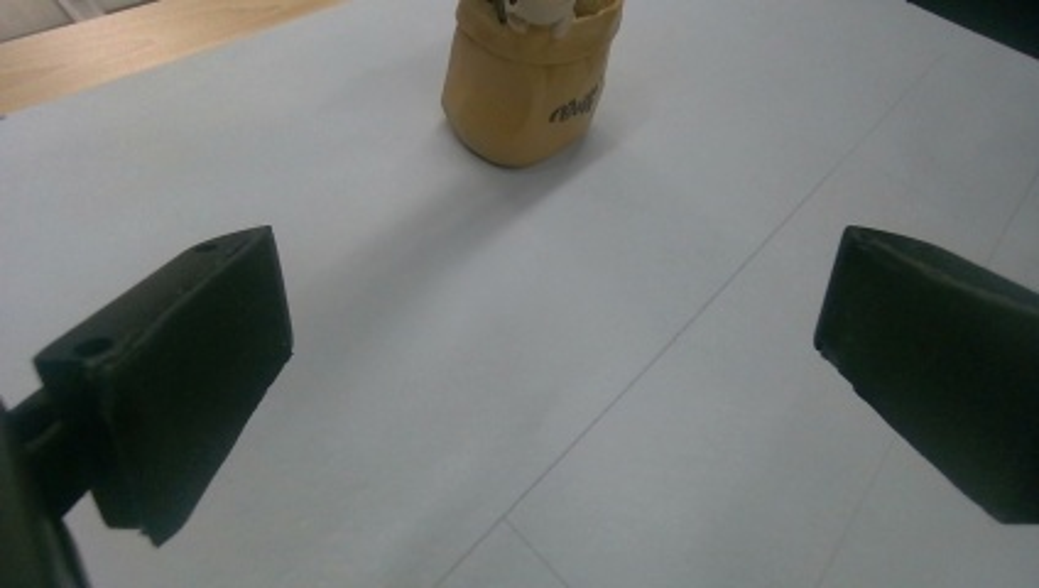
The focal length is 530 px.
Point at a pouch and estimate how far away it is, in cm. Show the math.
Position in the image: (528, 84)
Edge pixels: (449, 64), (602, 90)
Size in the image = √((602 - 449)² + (90 - 64)²) = 155 px
True size ≈ 7.6 cm
Depth = focal length · true size / size in the image = 530 · 7.6 / 155 = 26.0 cm
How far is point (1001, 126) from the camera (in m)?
0.362
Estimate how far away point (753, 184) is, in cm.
29.7
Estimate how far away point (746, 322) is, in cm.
24.4
